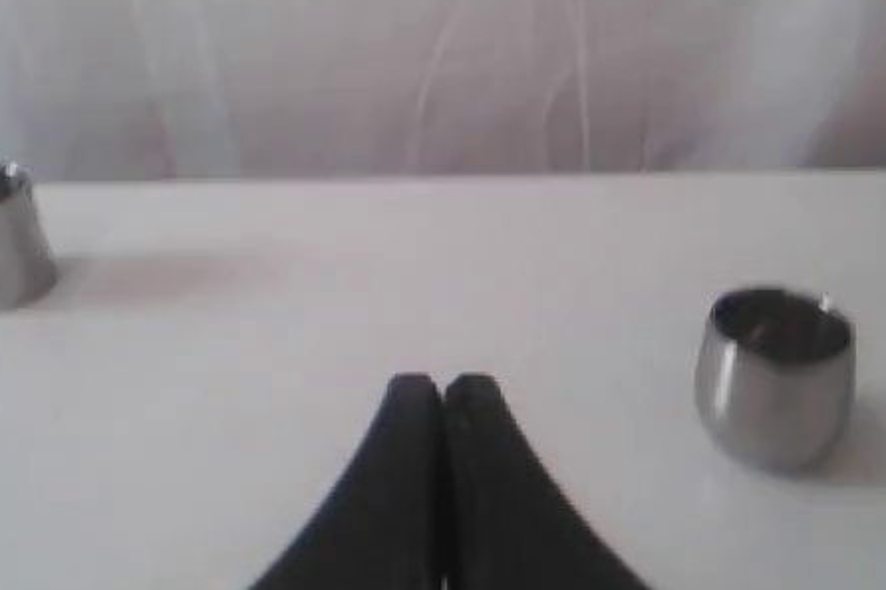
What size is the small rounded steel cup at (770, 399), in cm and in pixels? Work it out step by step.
True span ≈ 9.1 cm
Opposite edges: (755, 467), (795, 291)
Apparent span = sqrt((795 - 755)^2 + (467 - 291)^2) = 180 px
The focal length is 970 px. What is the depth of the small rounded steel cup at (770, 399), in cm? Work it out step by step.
Depth = focal length * true span / apparent span = 970 * 9.1 / 180 = 49.0 cm
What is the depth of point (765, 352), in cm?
51.3
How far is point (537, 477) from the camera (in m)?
0.089
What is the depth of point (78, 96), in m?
0.910
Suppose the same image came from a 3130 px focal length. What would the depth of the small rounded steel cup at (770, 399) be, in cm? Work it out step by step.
Depth = focal length * true span / apparent span = 3130 * 9.1 / 180 = 158.2 cm
